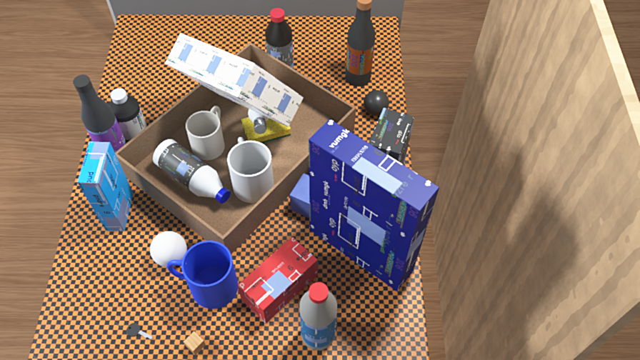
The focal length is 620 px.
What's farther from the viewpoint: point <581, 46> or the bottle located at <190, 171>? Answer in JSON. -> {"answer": "bottle located at <190, 171>"}
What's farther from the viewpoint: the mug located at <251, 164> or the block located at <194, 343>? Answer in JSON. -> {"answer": "mug"}
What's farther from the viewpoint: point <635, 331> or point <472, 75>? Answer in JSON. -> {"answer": "point <635, 331>"}
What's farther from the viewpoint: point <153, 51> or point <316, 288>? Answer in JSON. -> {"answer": "point <153, 51>"}
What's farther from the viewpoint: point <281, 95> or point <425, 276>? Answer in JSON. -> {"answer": "point <425, 276>"}
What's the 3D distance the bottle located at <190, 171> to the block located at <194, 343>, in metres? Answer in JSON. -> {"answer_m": 0.34}
